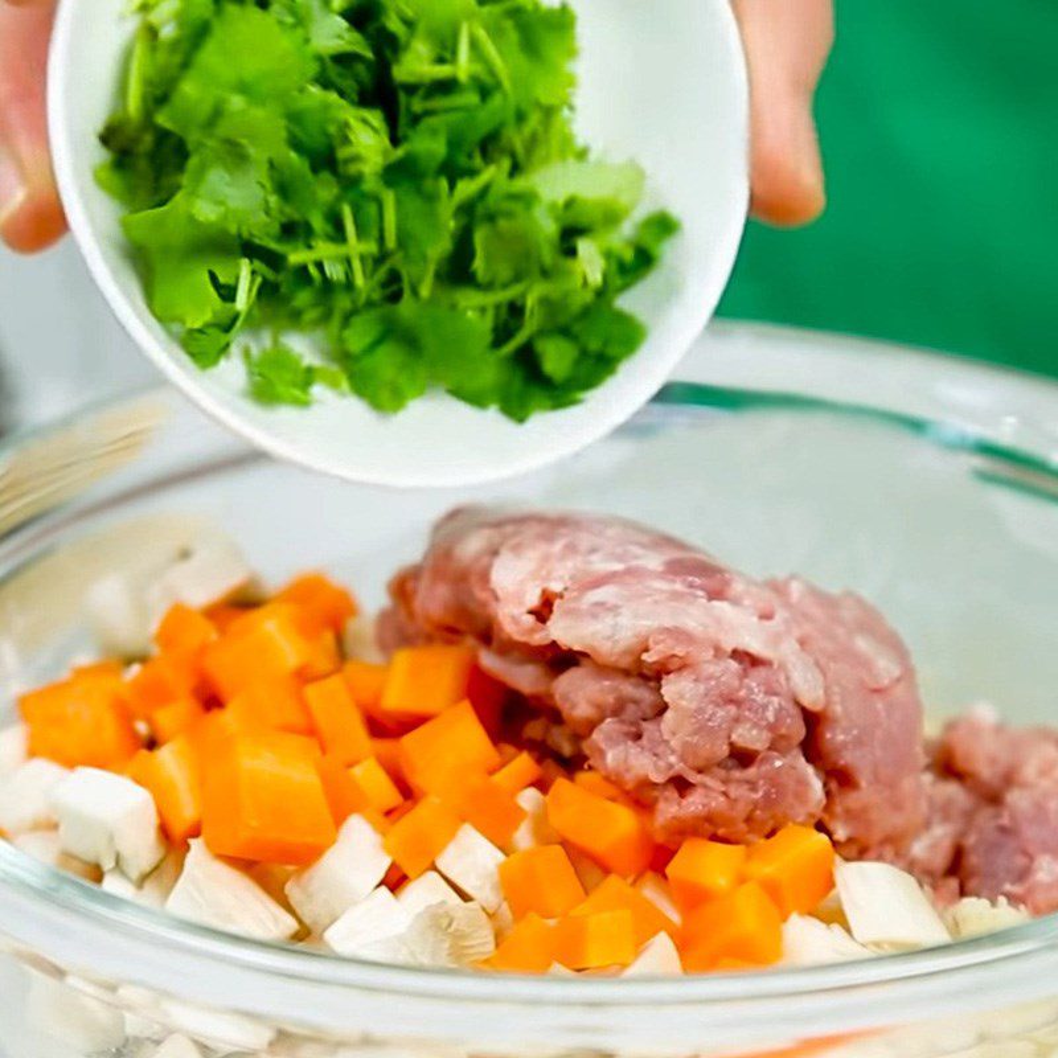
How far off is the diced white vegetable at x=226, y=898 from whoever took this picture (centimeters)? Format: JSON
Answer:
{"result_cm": 32.1}
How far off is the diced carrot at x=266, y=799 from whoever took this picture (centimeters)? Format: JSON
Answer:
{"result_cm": 32.2}
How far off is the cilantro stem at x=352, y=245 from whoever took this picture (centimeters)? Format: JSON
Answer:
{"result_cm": 33.5}
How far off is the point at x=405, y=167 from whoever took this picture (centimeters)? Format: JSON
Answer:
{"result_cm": 33.7}
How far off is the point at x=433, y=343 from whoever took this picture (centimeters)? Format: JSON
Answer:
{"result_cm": 34.0}
